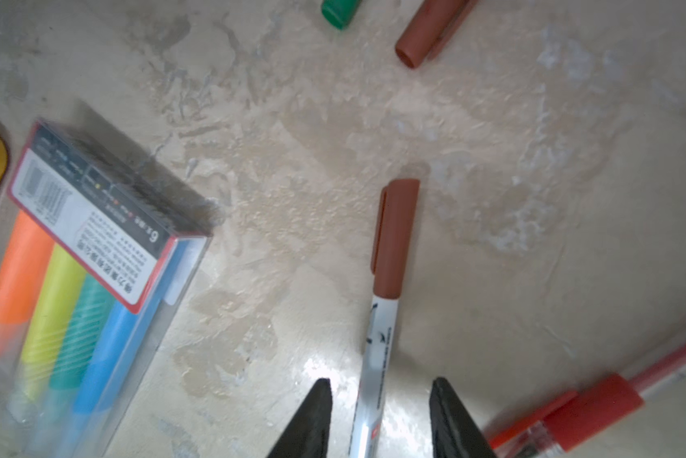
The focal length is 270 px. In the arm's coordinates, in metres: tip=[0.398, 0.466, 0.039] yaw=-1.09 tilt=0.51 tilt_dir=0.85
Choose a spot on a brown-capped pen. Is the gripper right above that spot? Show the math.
Brown-capped pen: at (384, 325)
Where the gripper would land: (391, 375)
Gap right in the picture ≈ -0.002 m
Gap up in the picture ≈ 0.019 m
Picture right, in the arm's axes = (cos(yaw), sin(yaw)) = (cos(-1.09), sin(-1.09)) = (0.462, -0.887)
Picture up, in the arm's axes = (-sin(yaw), cos(yaw)) = (0.887, 0.462)
Move = gap right × picture right + gap up × picture up = -0.002 × (0.462, -0.887) + 0.019 × (0.887, 0.462) = (0.016, 0.011) m
Goal = tip + move = (0.398, 0.466) + (0.016, 0.011) = (0.414, 0.477) m
Length of the move = √(0.016² + 0.011²) = 0.019 m
Lined up (within 0.02 m)? 0.019 < 0.02, so yes
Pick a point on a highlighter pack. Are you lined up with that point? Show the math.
Highlighter pack: at (93, 262)
Where the gripper would land: (391, 375)
Gap right in the picture ≈ -0.132 m
Gap up in the picture ≈ 0.041 m
Picture right, in the arm's axes = (cos(yaw), sin(yaw)) = (cos(-1.09), sin(-1.09)) = (0.462, -0.887)
Picture up, in the arm's axes = (-sin(yaw), cos(yaw)) = (0.887, 0.462)
Move = gap right × picture right + gap up × picture up = -0.132 × (0.462, -0.887) + 0.041 × (0.887, 0.462) = (-0.025, 0.136) m
Goal = tip + move = (0.398, 0.466) + (-0.025, 0.136) = (0.373, 0.602) m
Length of the move = √((-0.025)² + 0.136²) = 0.138 m
Lined up (within 0.02 m)? 0.138 ≥ 0.02, so no
